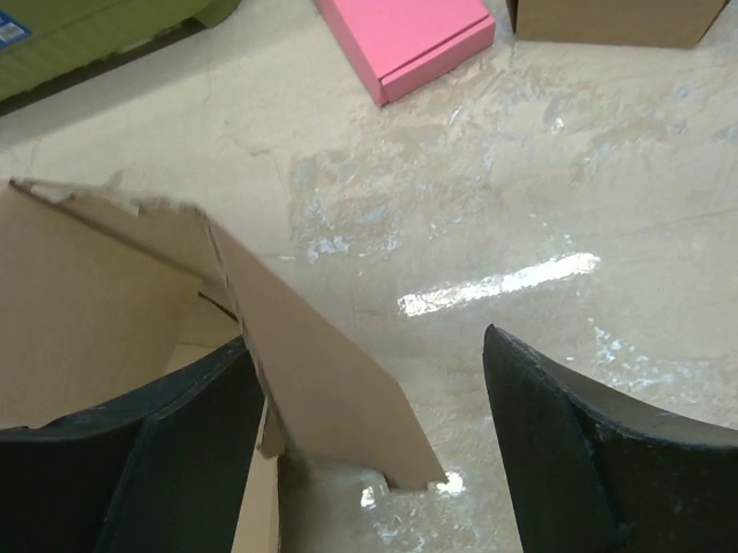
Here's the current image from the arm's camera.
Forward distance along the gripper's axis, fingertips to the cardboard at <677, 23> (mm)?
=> 199 millimeters
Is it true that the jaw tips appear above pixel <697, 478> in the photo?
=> yes
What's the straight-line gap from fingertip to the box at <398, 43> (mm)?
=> 226 millimeters
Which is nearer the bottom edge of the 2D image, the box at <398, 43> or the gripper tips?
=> the gripper tips
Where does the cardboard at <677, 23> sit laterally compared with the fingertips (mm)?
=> 174 millimeters to the right
